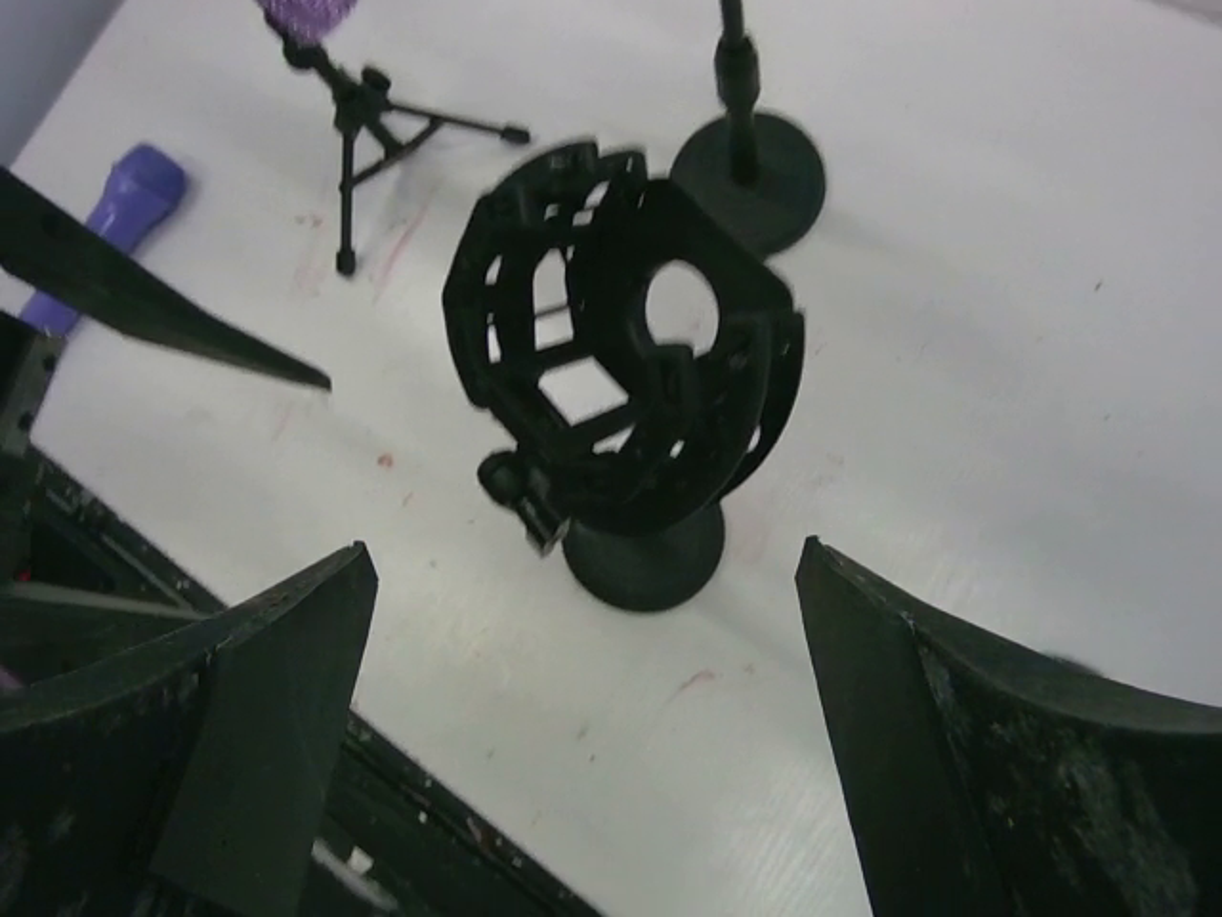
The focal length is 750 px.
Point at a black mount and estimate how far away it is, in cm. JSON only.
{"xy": [749, 167], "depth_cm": 49.9}
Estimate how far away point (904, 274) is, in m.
0.50
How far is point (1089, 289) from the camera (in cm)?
47.8
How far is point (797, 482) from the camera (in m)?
0.49
